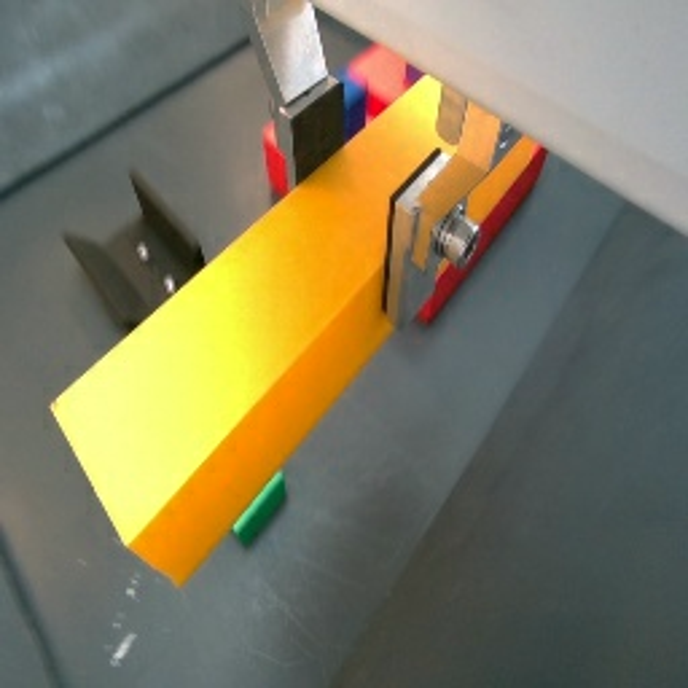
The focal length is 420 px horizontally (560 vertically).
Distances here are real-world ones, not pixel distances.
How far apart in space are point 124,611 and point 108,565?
0.099ft

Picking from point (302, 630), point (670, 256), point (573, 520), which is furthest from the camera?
point (670, 256)

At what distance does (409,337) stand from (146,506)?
0.321 m

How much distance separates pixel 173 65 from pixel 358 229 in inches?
22.34

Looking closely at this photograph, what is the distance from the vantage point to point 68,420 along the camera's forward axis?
112mm

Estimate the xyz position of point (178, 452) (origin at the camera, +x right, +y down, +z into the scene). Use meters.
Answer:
(-0.041, 0.021, 0.109)

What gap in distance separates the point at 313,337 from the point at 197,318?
0.036m

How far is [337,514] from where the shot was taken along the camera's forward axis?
1.073 feet

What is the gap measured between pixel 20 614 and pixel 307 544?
0.664 feet

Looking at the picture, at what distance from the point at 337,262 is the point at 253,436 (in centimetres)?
5.0

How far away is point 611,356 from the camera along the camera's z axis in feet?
1.036

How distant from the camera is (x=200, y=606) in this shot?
29.9 centimetres

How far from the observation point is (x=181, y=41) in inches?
23.36

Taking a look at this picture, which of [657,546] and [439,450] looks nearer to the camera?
[657,546]

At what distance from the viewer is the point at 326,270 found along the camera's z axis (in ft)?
0.451

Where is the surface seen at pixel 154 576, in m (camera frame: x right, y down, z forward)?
(-0.134, 0.129, 0.308)

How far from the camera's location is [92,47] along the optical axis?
1.762ft

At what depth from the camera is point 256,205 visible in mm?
483

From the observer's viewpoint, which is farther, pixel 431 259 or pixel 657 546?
pixel 657 546

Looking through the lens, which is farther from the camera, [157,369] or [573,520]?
[573,520]

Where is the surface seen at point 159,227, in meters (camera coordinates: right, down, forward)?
(-0.185, -0.092, 0.438)

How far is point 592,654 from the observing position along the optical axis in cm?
19.1

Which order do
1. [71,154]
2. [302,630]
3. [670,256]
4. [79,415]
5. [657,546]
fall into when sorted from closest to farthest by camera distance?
1. [79,415]
2. [657,546]
3. [302,630]
4. [670,256]
5. [71,154]
